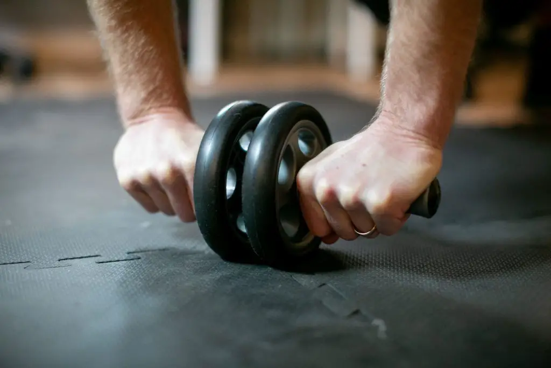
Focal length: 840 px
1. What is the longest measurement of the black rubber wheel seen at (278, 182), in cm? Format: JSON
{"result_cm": 15.7}
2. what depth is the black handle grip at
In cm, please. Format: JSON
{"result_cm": 79.9}
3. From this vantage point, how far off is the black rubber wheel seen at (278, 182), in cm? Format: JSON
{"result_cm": 82.8}
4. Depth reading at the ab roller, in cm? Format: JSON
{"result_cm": 77.6}
